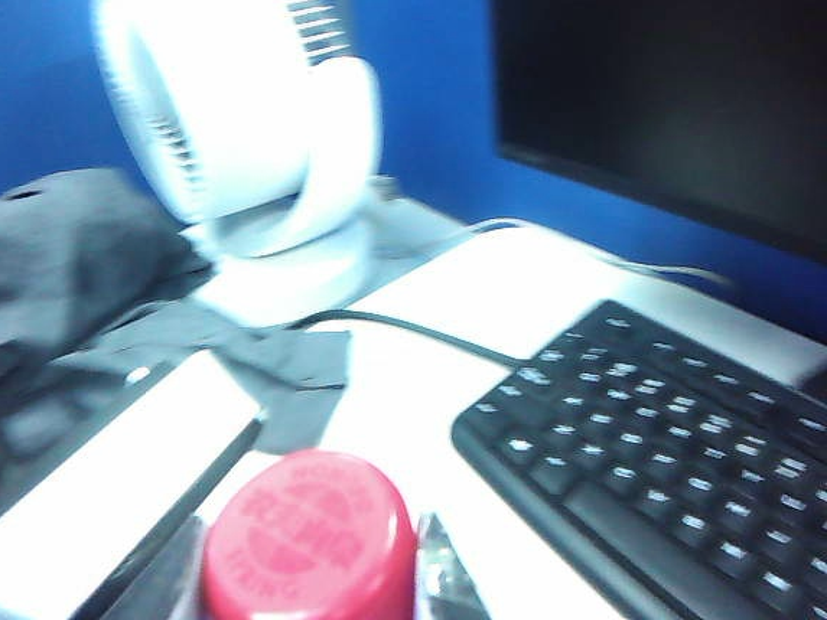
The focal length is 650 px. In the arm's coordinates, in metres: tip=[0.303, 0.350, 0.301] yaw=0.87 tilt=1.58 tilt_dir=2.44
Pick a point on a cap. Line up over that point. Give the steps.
Cap: at (311, 552)
Spot straight below the gripper: (312, 527)
Error right in the picture ≈ 0.002 m
Error up in the picture ≈ -0.009 m
Picture right, in the arm's axes = (cos(yaw), sin(yaw)) = (cos(0.87), sin(0.87)) = (0.645, 0.764)
Picture up, in the arm's axes = (-sin(yaw), cos(yaw)) = (-0.764, 0.645)
Move = error right × picture right + error up × picture up = 0.002 × (0.645, 0.764) + (-0.009) × (-0.764, 0.645) = (0.008, -0.004) m
New position = tip + move = (0.303, 0.350) + (0.008, -0.004) = (0.311, 0.346) m
Length of the move = √(0.008² + (-0.004)²) = 0.009 m
Lined up to begin with (within 0.02 m)? 0.009 < 0.02, so yes
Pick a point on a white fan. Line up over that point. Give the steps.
White fan: at (251, 117)
Spot straight below the gripper: (312, 527)
Error right in the picture ≈ -0.092 m
Error up in the picture ≈ 0.392 m
Picture right, in the arm's axes = (cos(yaw), sin(yaw)) = (cos(0.87), sin(0.87)) = (0.645, 0.764)
Picture up, in the arm's axes = (-sin(yaw), cos(yaw)) = (-0.764, 0.645)
Move = error right × picture right + error up × picture up = -0.092 × (0.645, 0.764) + 0.392 × (-0.764, 0.645) = (-0.359, 0.183) m
New position = tip + move = (0.303, 0.350) + (-0.359, 0.183) = (-0.056, 0.533) m
Length of the move = √((-0.359)² + 0.183²) = 0.403 m
Lined up to begin with (within 0.02 m)? 0.403 ≥ 0.02, so no
